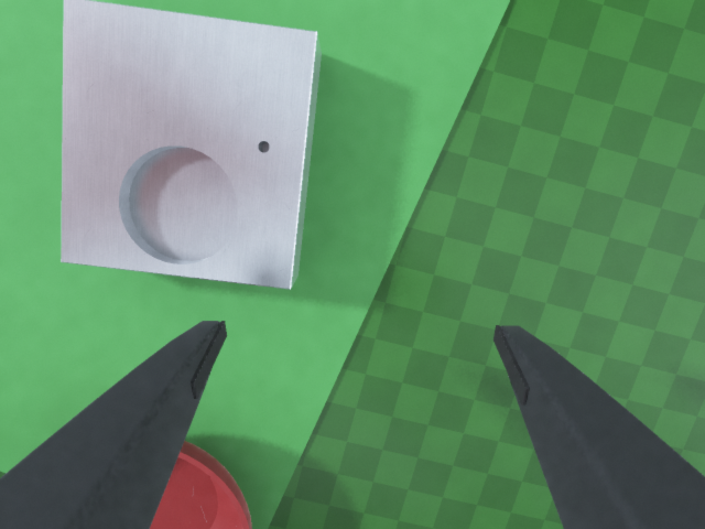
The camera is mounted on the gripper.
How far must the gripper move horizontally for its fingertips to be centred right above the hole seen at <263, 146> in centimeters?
7.4 cm.
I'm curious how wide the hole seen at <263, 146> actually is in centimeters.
0.5 cm.
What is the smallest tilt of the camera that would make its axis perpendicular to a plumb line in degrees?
80°.
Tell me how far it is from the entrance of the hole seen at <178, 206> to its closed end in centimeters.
0.9 cm.
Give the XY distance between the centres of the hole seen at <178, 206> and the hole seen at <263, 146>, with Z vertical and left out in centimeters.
4.4 cm.
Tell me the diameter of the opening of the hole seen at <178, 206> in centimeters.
4.9 cm.
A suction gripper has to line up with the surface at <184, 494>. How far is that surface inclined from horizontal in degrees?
0°.
